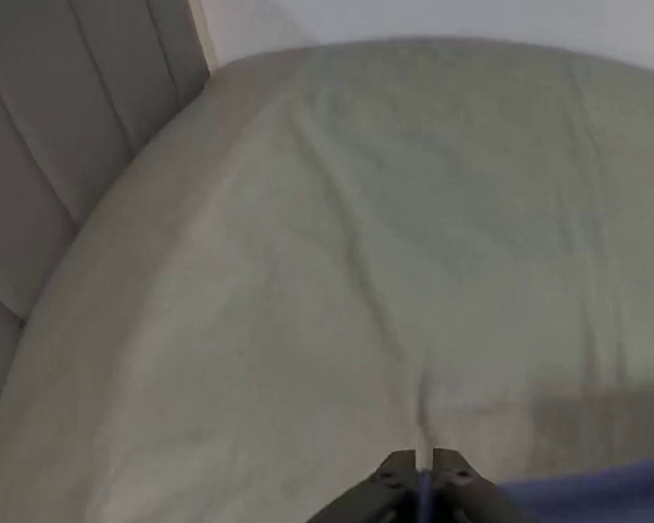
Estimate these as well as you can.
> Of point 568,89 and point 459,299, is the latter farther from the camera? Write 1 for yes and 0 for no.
0
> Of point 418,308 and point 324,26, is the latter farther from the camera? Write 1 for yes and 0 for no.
1
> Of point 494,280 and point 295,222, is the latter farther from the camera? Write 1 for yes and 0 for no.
1
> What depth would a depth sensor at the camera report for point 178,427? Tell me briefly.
226 mm.
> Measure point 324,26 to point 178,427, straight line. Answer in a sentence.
It's about 746 mm.
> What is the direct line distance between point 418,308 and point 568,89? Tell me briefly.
About 458 mm.
